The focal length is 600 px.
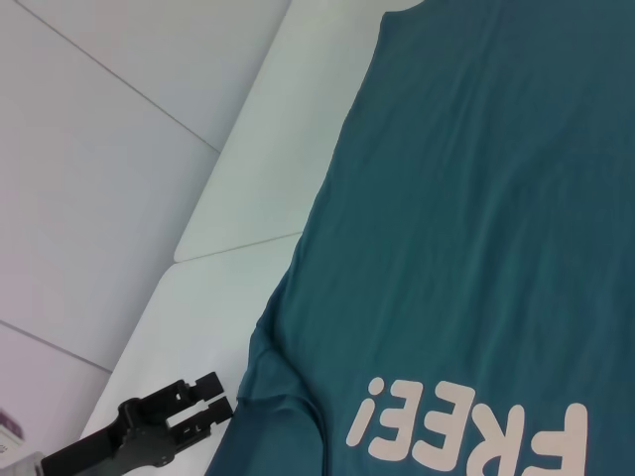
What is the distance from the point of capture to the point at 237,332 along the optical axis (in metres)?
0.624

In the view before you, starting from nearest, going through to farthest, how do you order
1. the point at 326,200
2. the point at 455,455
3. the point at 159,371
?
the point at 455,455, the point at 326,200, the point at 159,371

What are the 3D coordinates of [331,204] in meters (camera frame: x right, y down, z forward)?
(0.009, -0.037, 0.609)

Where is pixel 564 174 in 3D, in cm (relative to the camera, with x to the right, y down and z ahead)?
(16.1, -4.5, 40.5)

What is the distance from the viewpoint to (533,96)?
1.540ft

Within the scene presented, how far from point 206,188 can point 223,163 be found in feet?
0.158

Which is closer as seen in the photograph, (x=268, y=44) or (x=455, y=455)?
(x=455, y=455)

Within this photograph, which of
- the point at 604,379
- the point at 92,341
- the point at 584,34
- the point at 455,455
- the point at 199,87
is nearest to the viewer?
the point at 604,379

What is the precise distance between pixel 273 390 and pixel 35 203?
0.477 meters

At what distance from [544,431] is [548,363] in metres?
0.039

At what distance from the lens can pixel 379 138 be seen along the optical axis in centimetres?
60.8

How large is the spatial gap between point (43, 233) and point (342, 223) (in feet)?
1.472

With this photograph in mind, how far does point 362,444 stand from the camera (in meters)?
0.414

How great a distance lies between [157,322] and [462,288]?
1.638ft

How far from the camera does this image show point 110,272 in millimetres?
854

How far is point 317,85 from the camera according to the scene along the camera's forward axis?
0.811m

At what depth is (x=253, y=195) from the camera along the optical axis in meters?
0.782

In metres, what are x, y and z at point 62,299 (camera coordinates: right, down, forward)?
(-0.350, 0.080, 0.812)

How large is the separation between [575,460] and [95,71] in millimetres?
791

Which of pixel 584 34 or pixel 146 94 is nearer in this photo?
pixel 584 34

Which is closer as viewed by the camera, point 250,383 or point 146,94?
point 250,383

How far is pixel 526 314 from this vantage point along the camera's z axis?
36.9 centimetres

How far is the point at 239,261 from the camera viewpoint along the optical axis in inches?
27.95
